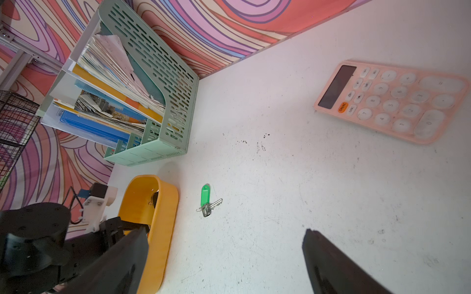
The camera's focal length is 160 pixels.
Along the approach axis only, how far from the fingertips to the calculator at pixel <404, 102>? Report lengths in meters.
Roughly 0.151 m.
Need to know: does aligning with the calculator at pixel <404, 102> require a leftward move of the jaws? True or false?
false
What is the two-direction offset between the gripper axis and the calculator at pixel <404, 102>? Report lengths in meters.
Right by 0.225 m; up by 0.041 m.
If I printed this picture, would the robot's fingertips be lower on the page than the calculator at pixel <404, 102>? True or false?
True.
